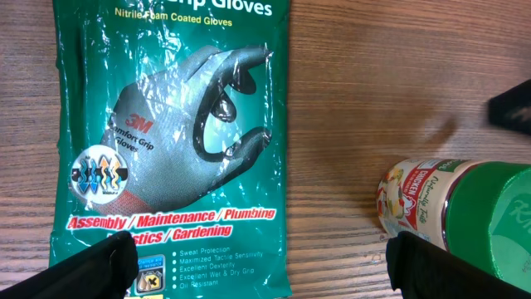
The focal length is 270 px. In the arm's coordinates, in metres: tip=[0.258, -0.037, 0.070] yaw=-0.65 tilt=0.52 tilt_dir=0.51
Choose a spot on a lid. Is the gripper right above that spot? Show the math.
Lid: at (489, 203)
Going straight down, the gripper lands at: (238, 206)
Offset right in the picture ≈ 0.109 m
Offset up in the picture ≈ 0.010 m
Picture right, in the arm's axes = (cos(yaw), sin(yaw)) = (cos(-0.65), sin(-0.65)) = (0.796, -0.605)
Picture up, in the arm's axes = (-sin(yaw), cos(yaw)) = (0.605, 0.796)
Move = offset right · picture right + offset up · picture up = 0.109 · (0.796, -0.605) + 0.010 · (0.605, 0.796) = (0.093, -0.058) m
Target = tip + move = (0.258, -0.037) + (0.093, -0.058) = (0.351, -0.095) m
Length of the move = √(0.093² + (-0.058)²) = 0.110 m
Lined up (within 0.02 m)? 0.110 ≥ 0.02, so no
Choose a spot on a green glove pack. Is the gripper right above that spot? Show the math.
Green glove pack: at (172, 65)
Going straight down, the gripper lands at: (238, 206)
Offset right in the picture ≈ -0.040 m
Offset up in the picture ≈ 0.082 m
Picture right, in the arm's axes = (cos(yaw), sin(yaw)) = (cos(-0.65), sin(-0.65)) = (0.796, -0.605)
Picture up, in the arm's axes = (-sin(yaw), cos(yaw)) = (0.605, 0.796)
Move = offset right · picture right + offset up · picture up = -0.040 · (0.796, -0.605) + 0.082 · (0.605, 0.796) = (0.018, 0.089) m
Target = tip + move = (0.258, -0.037) + (0.018, 0.089) = (0.276, 0.052) m
Length of the move = √(0.018² + 0.089²) = 0.091 m
Lined up (within 0.02 m)? 0.091 ≥ 0.02, so no
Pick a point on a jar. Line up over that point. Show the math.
Jar: at (454, 200)
Going straight down, the gripper lands at: (238, 206)
Offset right in the picture ≈ 0.106 m
Offset up in the picture ≈ 0.009 m
Picture right, in the arm's axes = (cos(yaw), sin(yaw)) = (cos(-0.65), sin(-0.65)) = (0.796, -0.605)
Picture up, in the arm's axes = (-sin(yaw), cos(yaw)) = (0.605, 0.796)
Move = offset right · picture right + offset up · picture up = 0.106 · (0.796, -0.605) + 0.009 · (0.605, 0.796) = (0.090, -0.057) m
Target = tip + move = (0.258, -0.037) + (0.090, -0.057) = (0.348, -0.094) m
Length of the move = √(0.090² + (-0.057)²) = 0.107 m
Lined up before the move (within 0.02 m)? 0.107 ≥ 0.02, so no
